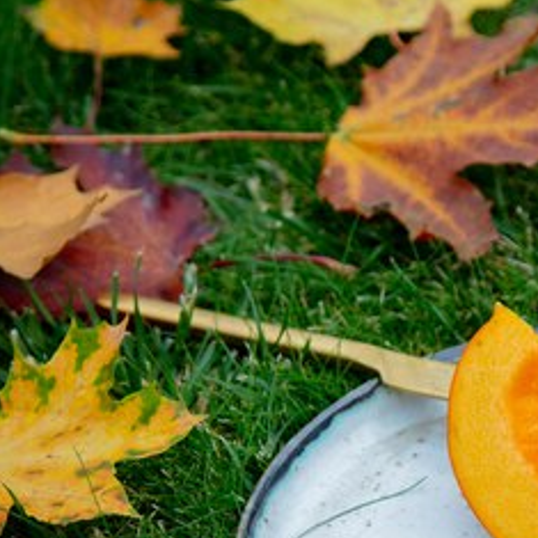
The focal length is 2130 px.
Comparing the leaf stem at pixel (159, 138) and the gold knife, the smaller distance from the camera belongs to the gold knife.
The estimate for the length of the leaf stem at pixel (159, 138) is 14.9 centimetres.
